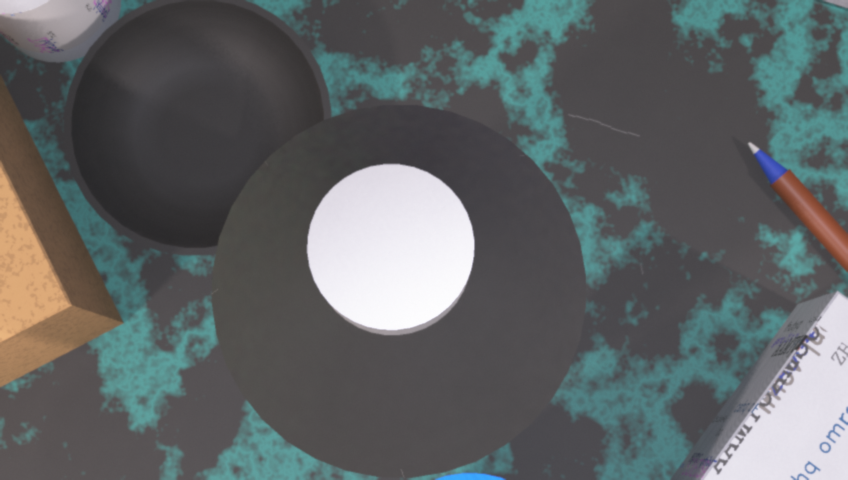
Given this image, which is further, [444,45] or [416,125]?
[444,45]

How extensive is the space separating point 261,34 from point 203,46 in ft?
0.09

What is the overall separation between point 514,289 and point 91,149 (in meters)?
0.30

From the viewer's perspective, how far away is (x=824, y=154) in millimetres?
575

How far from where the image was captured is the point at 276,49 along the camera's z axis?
0.57 m

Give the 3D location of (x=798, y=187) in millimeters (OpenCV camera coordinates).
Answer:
(148, -21, 564)

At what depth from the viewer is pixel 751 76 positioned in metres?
0.58

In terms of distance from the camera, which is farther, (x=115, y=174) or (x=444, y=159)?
(x=115, y=174)

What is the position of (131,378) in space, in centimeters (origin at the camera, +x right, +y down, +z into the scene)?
(-11.5, 5.5, 56.4)

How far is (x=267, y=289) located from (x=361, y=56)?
0.29m

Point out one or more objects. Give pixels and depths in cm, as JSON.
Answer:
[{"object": "bottle", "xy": [398, 291], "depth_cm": 25.6}]

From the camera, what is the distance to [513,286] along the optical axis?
299 millimetres

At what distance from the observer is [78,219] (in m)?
0.57

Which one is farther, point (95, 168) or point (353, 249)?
point (95, 168)

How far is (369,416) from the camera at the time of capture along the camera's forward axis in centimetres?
30.7

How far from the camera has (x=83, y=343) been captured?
0.56 meters

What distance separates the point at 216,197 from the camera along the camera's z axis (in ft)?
1.87
